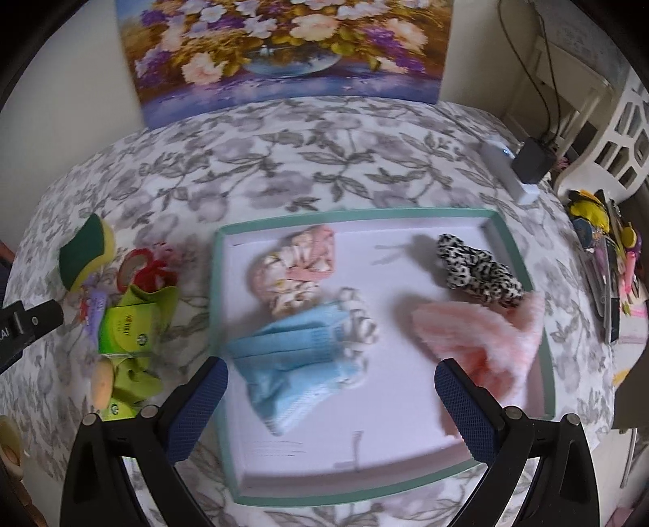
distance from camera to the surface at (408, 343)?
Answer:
199 mm
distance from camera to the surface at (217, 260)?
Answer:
198 mm
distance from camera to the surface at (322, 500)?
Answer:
130 mm
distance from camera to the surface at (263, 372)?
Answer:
155 mm
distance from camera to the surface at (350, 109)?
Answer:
342 mm
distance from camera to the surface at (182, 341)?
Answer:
198 mm
